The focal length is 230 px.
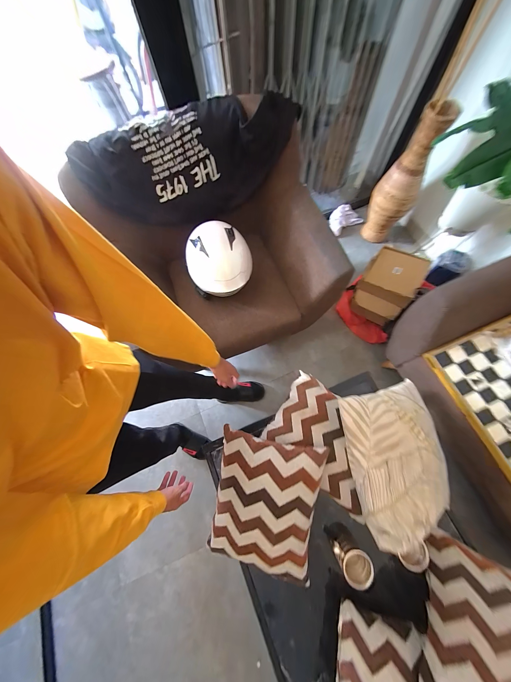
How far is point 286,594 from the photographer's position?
0.64m

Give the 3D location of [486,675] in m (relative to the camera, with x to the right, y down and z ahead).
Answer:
(0.462, 0.668, 0.451)

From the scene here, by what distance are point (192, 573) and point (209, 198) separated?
5.416 feet

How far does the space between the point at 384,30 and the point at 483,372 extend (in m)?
1.79

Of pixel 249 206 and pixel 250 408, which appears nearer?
pixel 249 206

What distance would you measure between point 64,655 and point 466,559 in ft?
5.17

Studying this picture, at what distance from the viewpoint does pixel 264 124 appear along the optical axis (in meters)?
0.77

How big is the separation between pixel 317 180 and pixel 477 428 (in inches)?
63.58

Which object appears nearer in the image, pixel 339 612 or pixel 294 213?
pixel 339 612

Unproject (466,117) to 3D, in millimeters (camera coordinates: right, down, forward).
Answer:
(1001, -1062, 1072)

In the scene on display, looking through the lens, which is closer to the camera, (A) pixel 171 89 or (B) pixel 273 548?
(B) pixel 273 548

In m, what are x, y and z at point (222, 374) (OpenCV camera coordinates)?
(-0.092, 0.093, 0.630)

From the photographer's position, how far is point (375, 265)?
4.143ft

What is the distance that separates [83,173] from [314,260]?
85.2 cm

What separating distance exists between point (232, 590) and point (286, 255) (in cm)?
151.0

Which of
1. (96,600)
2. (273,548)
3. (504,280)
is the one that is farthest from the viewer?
(96,600)

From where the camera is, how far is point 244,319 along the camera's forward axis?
978 mm

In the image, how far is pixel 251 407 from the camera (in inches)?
50.93

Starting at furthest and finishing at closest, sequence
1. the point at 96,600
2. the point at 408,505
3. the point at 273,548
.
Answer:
the point at 96,600, the point at 273,548, the point at 408,505

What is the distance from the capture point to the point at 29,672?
0.92 metres

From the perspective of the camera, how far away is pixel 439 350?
862 millimetres

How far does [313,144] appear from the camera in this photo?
159.1cm

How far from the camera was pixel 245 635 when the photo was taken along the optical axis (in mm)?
962
